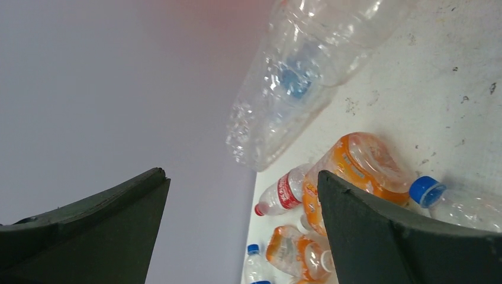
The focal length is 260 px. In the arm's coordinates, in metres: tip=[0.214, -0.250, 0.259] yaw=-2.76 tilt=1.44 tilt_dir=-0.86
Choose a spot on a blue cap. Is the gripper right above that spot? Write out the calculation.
Blue cap: at (425, 189)
Going straight down, the gripper lands at: (489, 198)
Error right in the picture: about -0.031 m
Error up in the picture: about 0.010 m
Picture right, in the arm's axes = (cos(yaw), sin(yaw)) = (cos(-2.76), sin(-2.76)) = (-0.928, -0.372)
Picture up, in the arm's axes = (-sin(yaw), cos(yaw)) = (0.372, -0.928)
Move = error right * picture right + error up * picture up = -0.031 * (-0.928, -0.372) + 0.010 * (0.372, -0.928) = (0.032, 0.002) m
Target = tip + move = (0.214, -0.250) + (0.032, 0.002) = (0.246, -0.248) m
Length of the move = sqrt(0.032^2 + 0.002^2) = 0.032 m
Lined up (within 0.02 m)? 0.032 >= 0.02, so no
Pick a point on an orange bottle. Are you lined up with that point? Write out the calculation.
Orange bottle: at (360, 160)
Going straight down, the gripper lands at: (489, 198)
Error right in the picture: about -0.086 m
Error up in the picture: about 0.053 m
Picture right, in the arm's axes = (cos(yaw), sin(yaw)) = (cos(-2.76), sin(-2.76)) = (-0.928, -0.372)
Picture up, in the arm's axes = (-sin(yaw), cos(yaw)) = (0.372, -0.928)
Move = error right * picture right + error up * picture up = -0.086 * (-0.928, -0.372) + 0.053 * (0.372, -0.928) = (0.100, -0.017) m
Target = tip + move = (0.214, -0.250) + (0.100, -0.017) = (0.314, -0.267) m
Length of the move = sqrt(0.100^2 + (-0.017)^2) = 0.101 m
Lined up (within 0.02 m)? 0.101 >= 0.02, so no
